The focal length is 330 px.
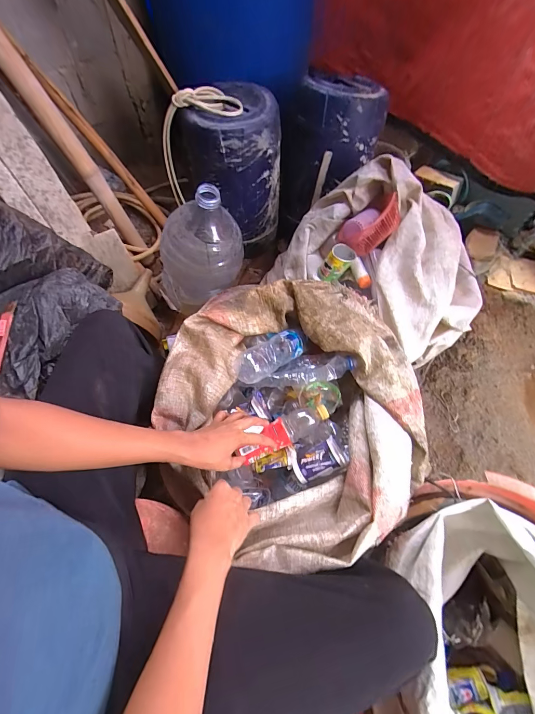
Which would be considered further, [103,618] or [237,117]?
[237,117]

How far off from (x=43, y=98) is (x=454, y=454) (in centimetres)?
145.6

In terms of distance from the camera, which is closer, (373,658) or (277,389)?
(373,658)

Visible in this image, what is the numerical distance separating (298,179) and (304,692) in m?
1.297

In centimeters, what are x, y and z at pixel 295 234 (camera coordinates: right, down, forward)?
(9.6, -41.7, 111.6)

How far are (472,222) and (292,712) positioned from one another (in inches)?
65.31

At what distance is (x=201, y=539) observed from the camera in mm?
393

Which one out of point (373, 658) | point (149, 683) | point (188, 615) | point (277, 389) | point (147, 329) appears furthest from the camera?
point (147, 329)

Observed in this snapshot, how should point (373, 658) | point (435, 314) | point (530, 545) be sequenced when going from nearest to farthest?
point (373, 658) < point (530, 545) < point (435, 314)

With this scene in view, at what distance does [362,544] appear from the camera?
0.497m

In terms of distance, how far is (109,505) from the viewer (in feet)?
1.488

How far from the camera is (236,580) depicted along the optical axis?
446 millimetres

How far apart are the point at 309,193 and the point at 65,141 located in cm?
78.5

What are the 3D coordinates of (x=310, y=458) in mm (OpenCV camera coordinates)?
(80, 187, 608)

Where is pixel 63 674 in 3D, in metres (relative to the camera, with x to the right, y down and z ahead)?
(-0.161, 0.250, 0.260)

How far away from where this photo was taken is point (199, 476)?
0.515 metres

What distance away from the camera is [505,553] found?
565mm

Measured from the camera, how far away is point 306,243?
1.037 m

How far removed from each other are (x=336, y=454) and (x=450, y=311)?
53.6 cm

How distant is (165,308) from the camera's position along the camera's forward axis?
117.6 cm

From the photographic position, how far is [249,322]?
0.703 m

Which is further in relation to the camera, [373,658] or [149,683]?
[373,658]

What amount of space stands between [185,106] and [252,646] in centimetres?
127.5
